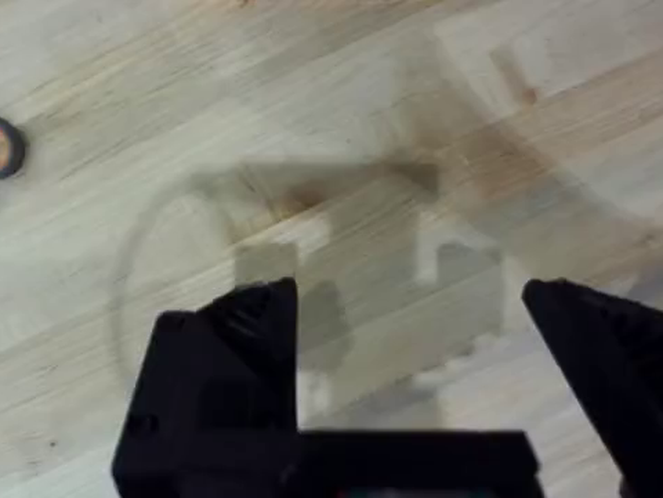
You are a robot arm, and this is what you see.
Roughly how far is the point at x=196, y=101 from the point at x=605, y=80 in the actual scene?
About 28.5 cm.

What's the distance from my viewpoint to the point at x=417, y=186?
That's 35.8 cm.

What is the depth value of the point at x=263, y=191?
Its depth is about 35.1 cm.

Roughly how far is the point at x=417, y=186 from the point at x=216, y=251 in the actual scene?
Just about 14.9 cm.

